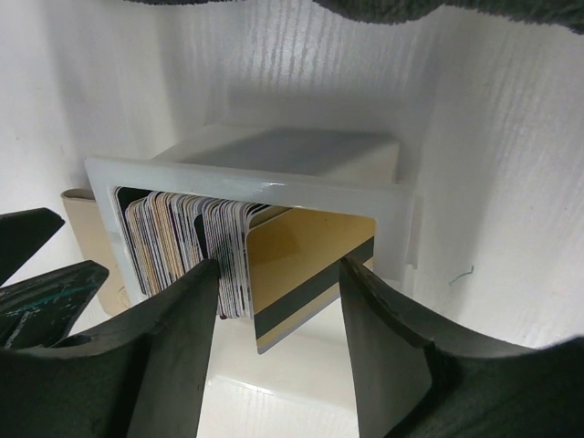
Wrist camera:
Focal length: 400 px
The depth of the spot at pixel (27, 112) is 9.8 inches.
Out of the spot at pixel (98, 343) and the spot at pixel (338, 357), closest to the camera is the spot at pixel (98, 343).
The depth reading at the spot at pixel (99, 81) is 8.6 inches.
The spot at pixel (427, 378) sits 2.4 inches from the camera.
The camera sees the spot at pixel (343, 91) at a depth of 7.1 inches.
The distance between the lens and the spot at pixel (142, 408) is 2.7 inches.
